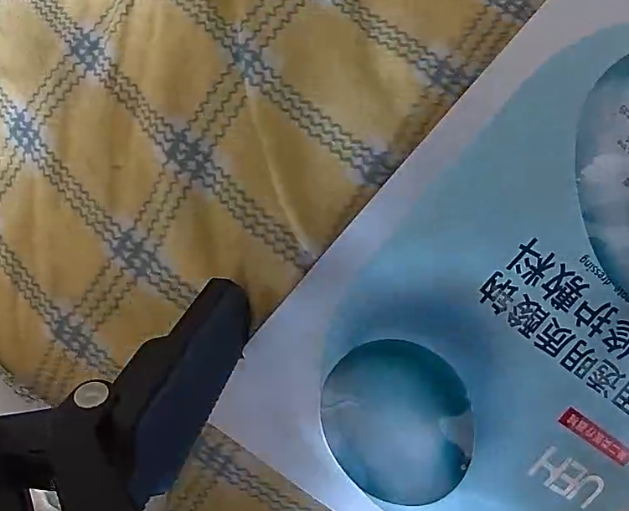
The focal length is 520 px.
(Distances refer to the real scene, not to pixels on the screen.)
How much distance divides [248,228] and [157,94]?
0.045 meters

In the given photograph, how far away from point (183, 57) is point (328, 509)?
131 millimetres

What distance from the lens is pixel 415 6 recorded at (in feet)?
0.417

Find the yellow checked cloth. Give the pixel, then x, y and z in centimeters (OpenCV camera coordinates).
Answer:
(28, 77), at (-9.4, -4.9, 14.0)

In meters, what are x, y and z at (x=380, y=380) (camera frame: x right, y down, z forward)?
(0.016, 0.033, 0.131)

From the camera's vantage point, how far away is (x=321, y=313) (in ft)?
0.432

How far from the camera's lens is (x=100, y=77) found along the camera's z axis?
137 millimetres

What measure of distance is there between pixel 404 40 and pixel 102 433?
0.385 feet

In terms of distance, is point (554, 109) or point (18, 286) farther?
point (18, 286)

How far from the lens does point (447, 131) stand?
12.8 cm

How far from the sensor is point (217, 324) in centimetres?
11.2

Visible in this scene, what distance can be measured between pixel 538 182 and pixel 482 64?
36 mm

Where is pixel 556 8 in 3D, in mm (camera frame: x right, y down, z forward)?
(67, -69, 121)

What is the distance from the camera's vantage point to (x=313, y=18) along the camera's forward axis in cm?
12.8

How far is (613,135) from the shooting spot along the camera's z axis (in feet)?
0.384

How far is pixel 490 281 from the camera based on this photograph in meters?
0.125
